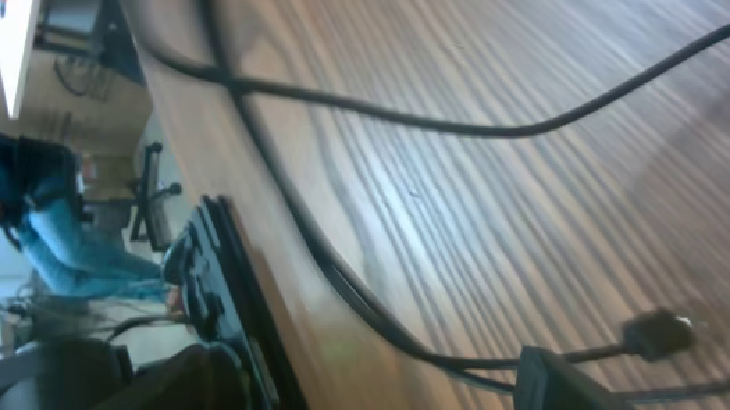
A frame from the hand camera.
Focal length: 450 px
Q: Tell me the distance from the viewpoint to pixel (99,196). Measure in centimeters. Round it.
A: About 240 centimeters from the camera.
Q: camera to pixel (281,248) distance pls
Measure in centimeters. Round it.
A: Close to 32 centimeters.
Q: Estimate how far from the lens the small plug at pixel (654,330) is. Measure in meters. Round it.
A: Close to 0.16 meters.
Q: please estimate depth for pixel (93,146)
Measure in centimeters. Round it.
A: Roughly 250 centimeters from the viewpoint.
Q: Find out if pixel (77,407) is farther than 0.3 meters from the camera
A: nope
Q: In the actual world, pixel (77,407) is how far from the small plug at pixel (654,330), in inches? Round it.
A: Around 10 inches, point to point.
